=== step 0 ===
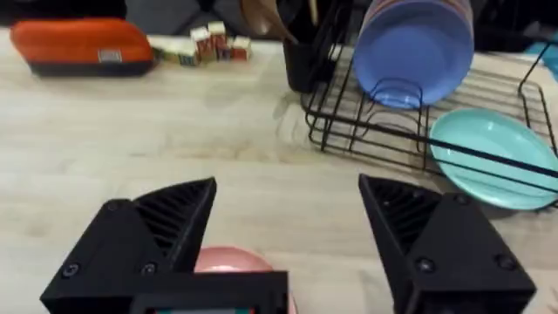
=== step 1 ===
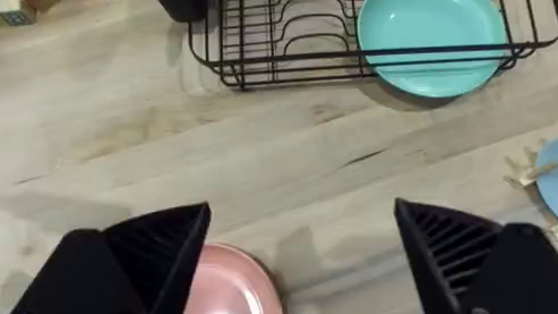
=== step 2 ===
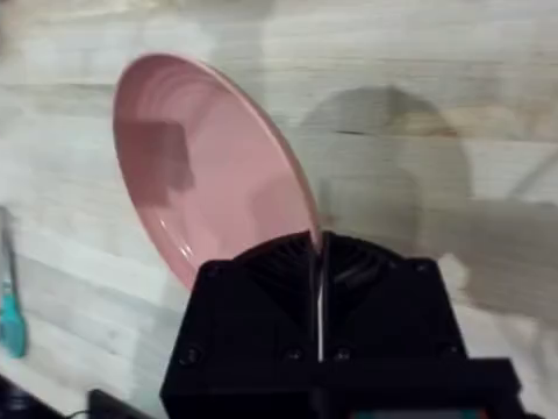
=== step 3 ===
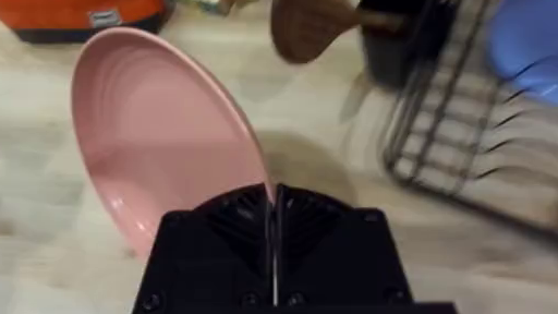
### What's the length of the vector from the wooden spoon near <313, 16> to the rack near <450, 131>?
22.9 cm

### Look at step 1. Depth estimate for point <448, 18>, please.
52.5 cm

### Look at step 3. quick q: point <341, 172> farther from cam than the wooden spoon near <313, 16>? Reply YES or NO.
YES

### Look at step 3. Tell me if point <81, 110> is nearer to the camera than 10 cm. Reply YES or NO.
NO

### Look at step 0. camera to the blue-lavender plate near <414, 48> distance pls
50.9 cm

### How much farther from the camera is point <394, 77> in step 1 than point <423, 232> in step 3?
7.8 cm

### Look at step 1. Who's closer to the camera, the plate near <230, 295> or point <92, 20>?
the plate near <230, 295>

